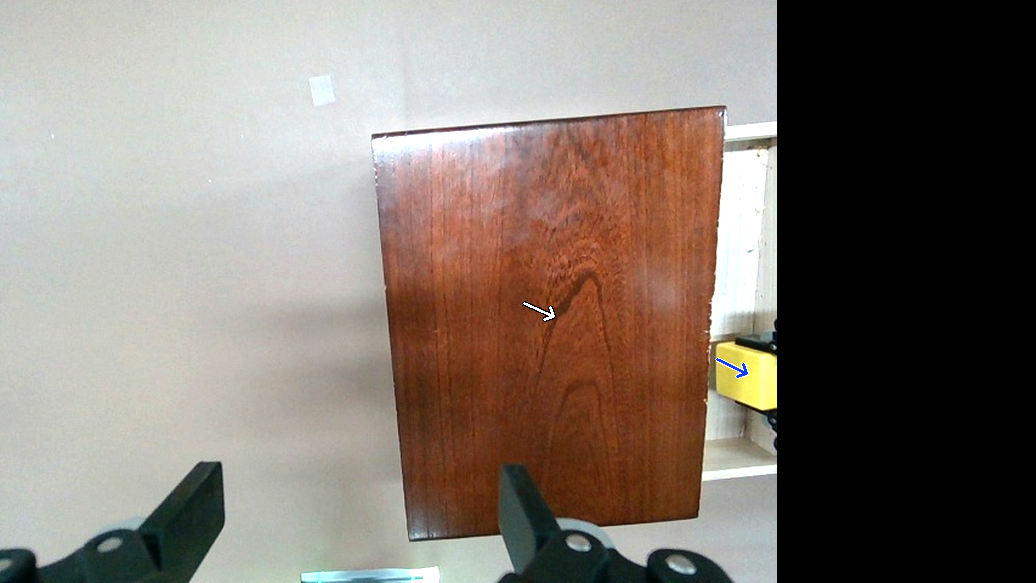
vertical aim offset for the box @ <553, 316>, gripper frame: Up: 2.9 cm.
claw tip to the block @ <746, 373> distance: 42.6 cm.
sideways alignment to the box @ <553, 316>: Right: 13.6 cm.
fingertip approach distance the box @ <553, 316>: 20.8 cm.
